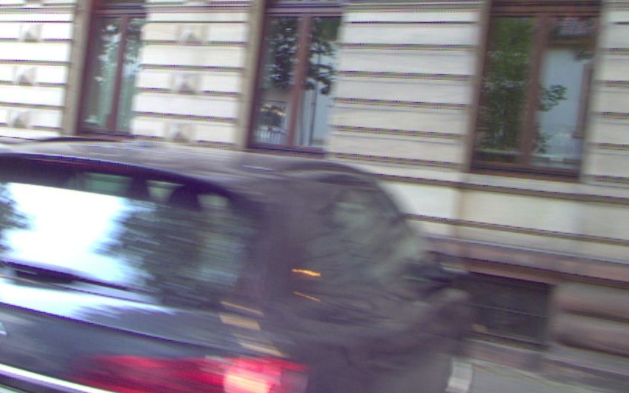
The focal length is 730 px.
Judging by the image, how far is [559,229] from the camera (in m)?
7.58

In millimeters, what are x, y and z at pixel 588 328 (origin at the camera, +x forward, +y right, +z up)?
(7303, 2455, -1181)

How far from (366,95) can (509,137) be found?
6.13 meters

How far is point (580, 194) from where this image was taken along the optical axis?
753 cm

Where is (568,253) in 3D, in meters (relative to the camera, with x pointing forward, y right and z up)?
(7.55, 2.36, -0.52)

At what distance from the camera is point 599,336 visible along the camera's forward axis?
23.8 ft

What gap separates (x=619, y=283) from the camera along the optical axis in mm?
7226

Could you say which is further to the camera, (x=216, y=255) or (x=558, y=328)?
(x=558, y=328)

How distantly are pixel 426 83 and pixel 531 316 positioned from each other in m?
2.49

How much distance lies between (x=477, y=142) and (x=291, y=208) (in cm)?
609

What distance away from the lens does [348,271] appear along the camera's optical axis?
264cm

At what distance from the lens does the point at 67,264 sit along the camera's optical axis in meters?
2.33

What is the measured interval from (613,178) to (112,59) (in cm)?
640

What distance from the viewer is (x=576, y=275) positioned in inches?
288

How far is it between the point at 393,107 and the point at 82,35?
14.4 ft

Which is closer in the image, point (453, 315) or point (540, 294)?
point (453, 315)

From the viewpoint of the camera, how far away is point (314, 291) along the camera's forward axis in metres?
2.30

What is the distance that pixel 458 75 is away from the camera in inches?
310

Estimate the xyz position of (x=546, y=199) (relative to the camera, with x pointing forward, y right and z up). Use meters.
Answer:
(7.67, 2.19, -0.03)

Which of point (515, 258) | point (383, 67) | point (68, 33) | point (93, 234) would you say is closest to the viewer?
point (93, 234)

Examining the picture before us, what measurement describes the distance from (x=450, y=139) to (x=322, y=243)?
5535 mm

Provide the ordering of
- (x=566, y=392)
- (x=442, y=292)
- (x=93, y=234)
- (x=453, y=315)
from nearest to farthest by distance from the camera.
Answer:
(x=93, y=234) → (x=442, y=292) → (x=453, y=315) → (x=566, y=392)

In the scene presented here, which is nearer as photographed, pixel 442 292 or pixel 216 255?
pixel 216 255
